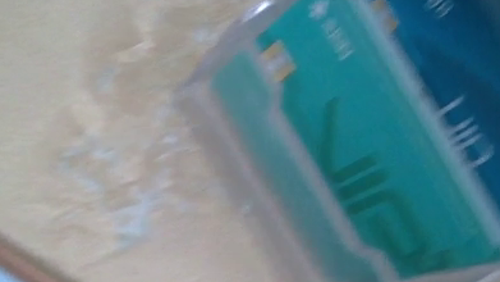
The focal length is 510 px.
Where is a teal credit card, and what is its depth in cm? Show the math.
Position in the image: (331, 117)
Endpoints: (273, 23), (431, 272)
Apparent size = sqrt((431 - 273)**2 + (272 - 23)**2) = 295 px
Real size ~ 8.8 cm
Distance from the camera = focal length * real size / apparent size = 510 * 8.8 / 295 = 15.2 cm
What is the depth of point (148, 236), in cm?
18.3
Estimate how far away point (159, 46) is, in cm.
18.7
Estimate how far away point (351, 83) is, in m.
0.146
